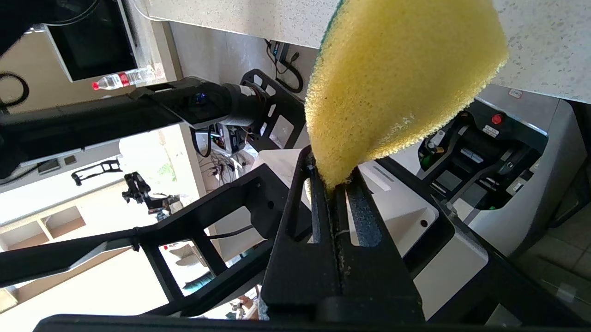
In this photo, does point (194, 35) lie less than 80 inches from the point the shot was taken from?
No.
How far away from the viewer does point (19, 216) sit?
104.7 inches.
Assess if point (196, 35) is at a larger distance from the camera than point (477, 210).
Yes.
